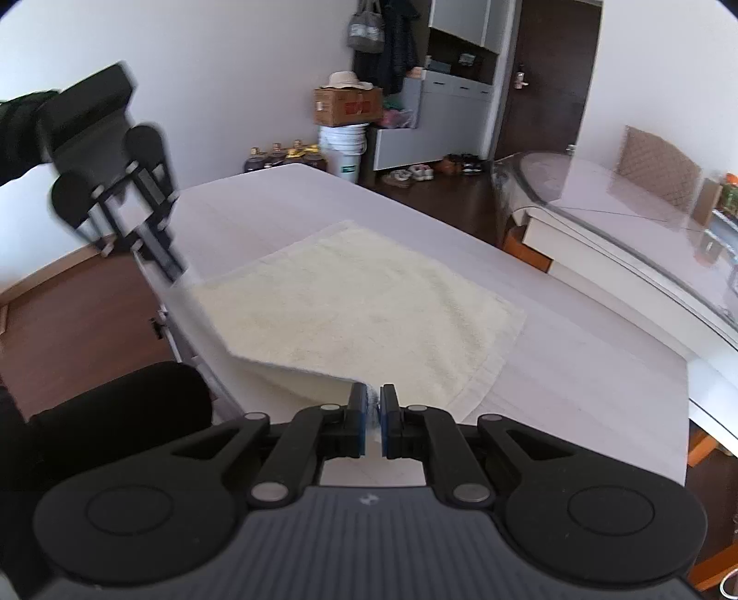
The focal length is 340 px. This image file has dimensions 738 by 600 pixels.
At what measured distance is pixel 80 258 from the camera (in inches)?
55.36

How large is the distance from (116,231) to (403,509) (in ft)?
1.029

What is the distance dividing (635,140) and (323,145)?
185.0 cm

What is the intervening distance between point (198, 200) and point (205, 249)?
174 millimetres

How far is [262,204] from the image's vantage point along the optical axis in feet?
1.568

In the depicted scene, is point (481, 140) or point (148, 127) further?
point (481, 140)

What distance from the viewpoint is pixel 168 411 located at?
403 millimetres

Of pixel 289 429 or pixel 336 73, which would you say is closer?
pixel 289 429

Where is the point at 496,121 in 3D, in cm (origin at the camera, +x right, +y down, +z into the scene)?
(128.6, -195.4, 293.3)

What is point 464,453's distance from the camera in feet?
0.231

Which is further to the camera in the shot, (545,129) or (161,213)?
(545,129)

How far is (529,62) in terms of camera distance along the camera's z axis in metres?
2.454

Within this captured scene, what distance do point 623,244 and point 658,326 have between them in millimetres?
120

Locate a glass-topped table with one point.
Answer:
(645, 222)

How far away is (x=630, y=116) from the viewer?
3.624 feet

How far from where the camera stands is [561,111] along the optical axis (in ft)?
8.185

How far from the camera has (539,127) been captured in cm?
273.6

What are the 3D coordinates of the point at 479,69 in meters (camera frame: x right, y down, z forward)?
(1.094, -2.434, 2.675)
